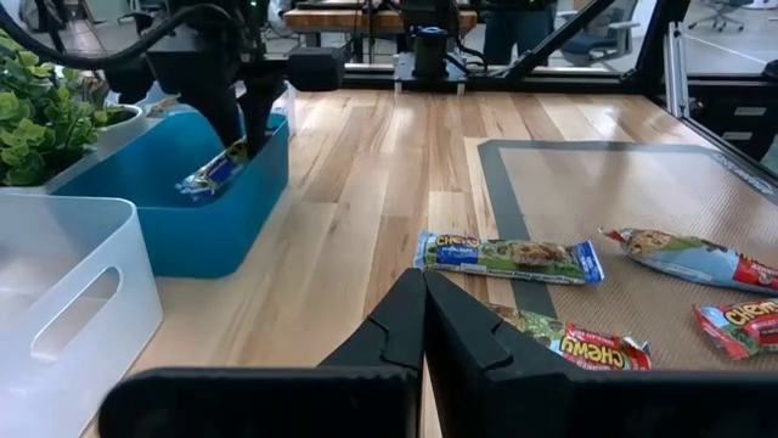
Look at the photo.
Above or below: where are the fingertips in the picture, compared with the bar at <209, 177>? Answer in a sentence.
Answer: In the picture, the fingertips are below the bar at <209, 177>.
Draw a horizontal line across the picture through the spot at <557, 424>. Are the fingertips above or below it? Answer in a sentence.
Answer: In the picture, the fingertips are above the spot at <557, 424>.
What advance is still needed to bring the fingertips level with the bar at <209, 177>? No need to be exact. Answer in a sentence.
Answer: The bar at <209, 177> is 9 inches ahead.
